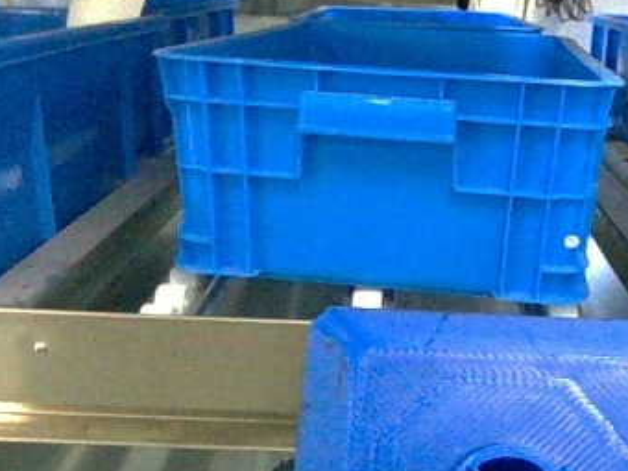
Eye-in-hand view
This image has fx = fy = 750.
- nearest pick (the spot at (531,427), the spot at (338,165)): The spot at (531,427)
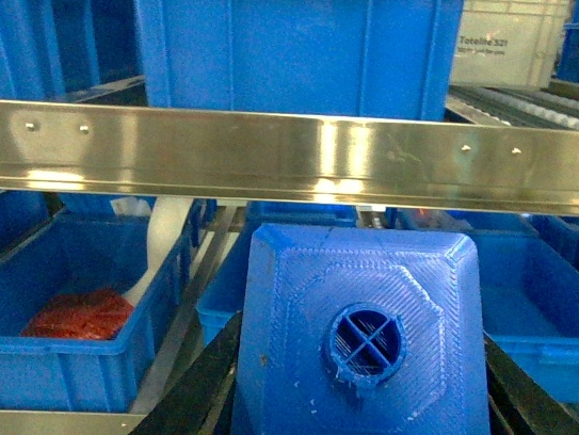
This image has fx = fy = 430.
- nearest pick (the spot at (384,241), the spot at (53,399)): The spot at (384,241)
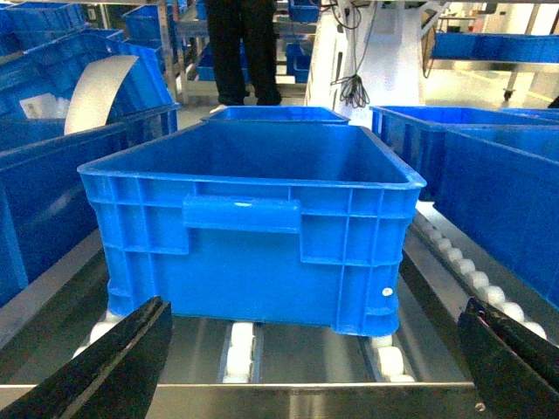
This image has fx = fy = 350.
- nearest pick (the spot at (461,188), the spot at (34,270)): The spot at (34,270)
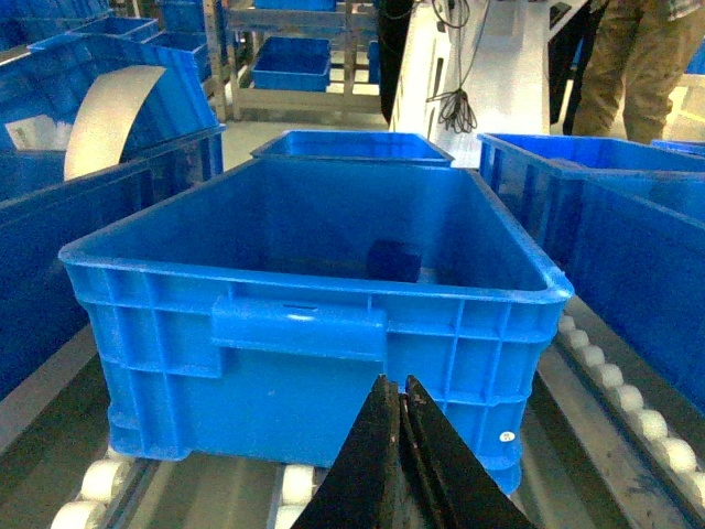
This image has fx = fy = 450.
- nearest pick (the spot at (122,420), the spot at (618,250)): The spot at (122,420)
